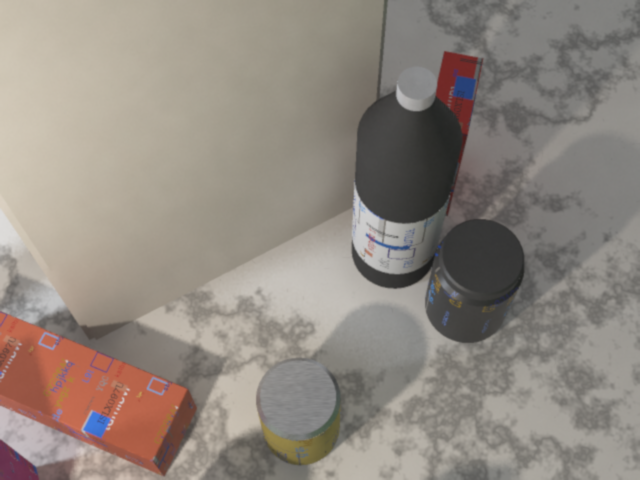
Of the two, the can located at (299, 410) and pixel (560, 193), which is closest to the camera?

the can located at (299, 410)

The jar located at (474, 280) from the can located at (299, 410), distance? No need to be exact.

approximately 8 inches

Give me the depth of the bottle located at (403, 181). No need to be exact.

approximately 32 inches

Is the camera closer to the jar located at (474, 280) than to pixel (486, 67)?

yes

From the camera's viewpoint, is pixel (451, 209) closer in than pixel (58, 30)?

no

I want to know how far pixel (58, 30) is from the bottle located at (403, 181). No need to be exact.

approximately 12 inches

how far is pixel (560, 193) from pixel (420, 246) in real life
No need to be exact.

approximately 9 inches

